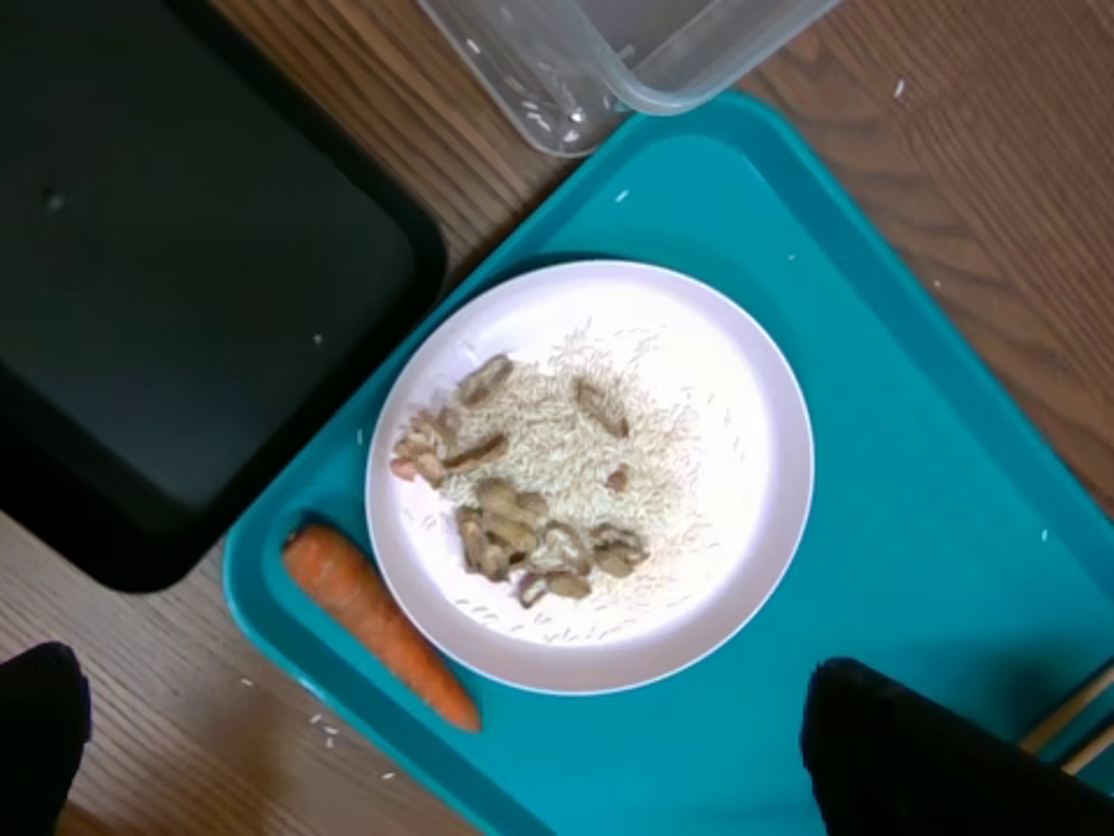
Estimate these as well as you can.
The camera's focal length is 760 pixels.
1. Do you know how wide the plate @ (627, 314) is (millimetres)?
186 millimetres.
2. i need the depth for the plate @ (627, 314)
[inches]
12.2 inches.
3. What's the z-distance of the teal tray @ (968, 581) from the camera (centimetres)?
35.4 centimetres.
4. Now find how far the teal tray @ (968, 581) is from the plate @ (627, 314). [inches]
8.5 inches.
